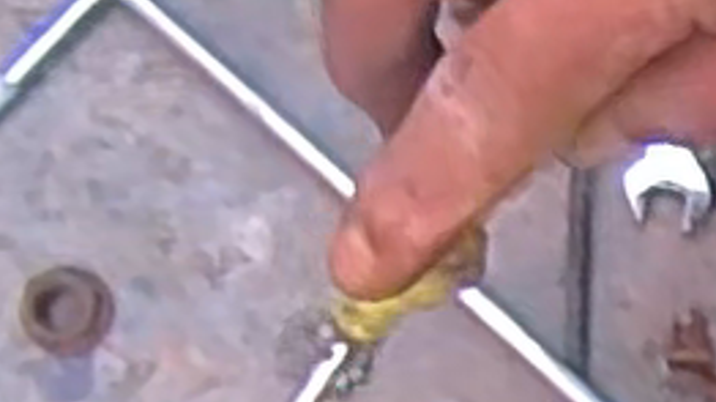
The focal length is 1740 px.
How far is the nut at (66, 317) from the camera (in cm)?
49.9
